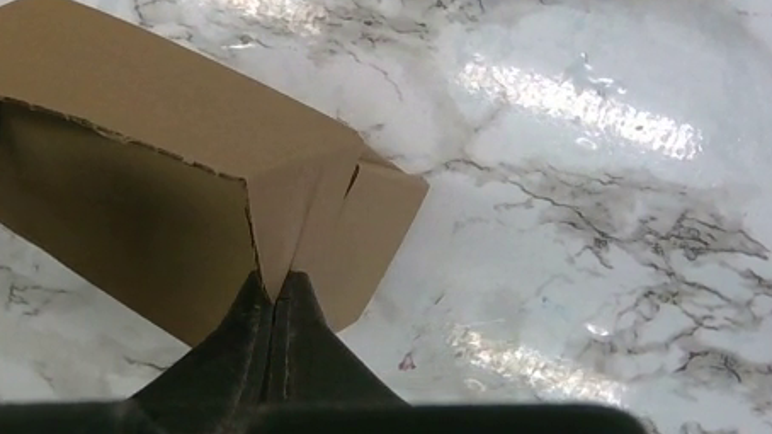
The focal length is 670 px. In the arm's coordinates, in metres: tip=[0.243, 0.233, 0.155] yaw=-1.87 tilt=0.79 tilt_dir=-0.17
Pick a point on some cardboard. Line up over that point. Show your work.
Cardboard: pixel (172, 177)
Spot straight below the gripper: (333, 217)
Offset right in the picture ≈ -0.031 m
Offset up in the picture ≈ 0.024 m
Picture right, in the arm's axes = (cos(yaw), sin(yaw)) = (cos(-1.87), sin(-1.87)) = (-0.295, -0.956)
Picture up, in the arm's axes = (-sin(yaw), cos(yaw)) = (0.956, -0.295)
Move = offset right × picture right + offset up × picture up = -0.031 × (-0.295, -0.956) + 0.024 × (0.956, -0.295) = (0.032, 0.023) m
Goal = tip + move = (0.243, 0.233) + (0.032, 0.023) = (0.275, 0.256) m
Length of the move = √(0.032² + 0.023²) = 0.039 m
Lined up to begin with (within 0.02 m)? 0.039 ≥ 0.02, so no
